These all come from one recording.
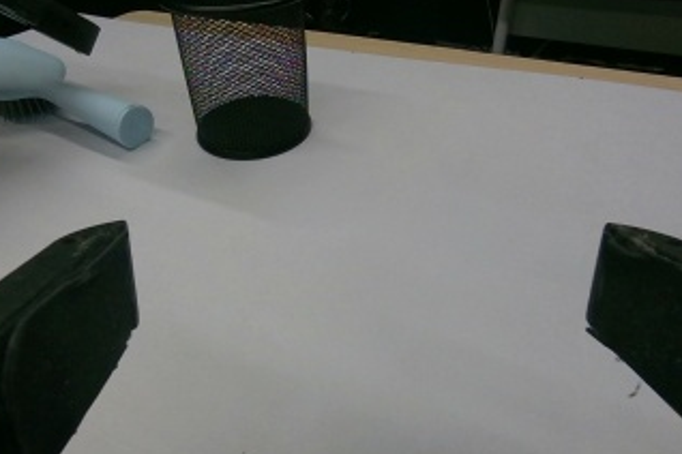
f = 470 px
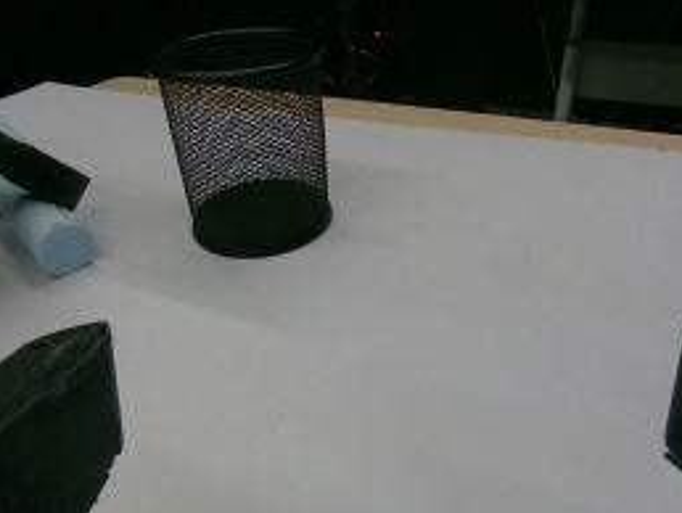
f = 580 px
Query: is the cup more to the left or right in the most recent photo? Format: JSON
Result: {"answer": "left"}
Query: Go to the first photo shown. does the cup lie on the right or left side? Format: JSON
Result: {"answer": "left"}
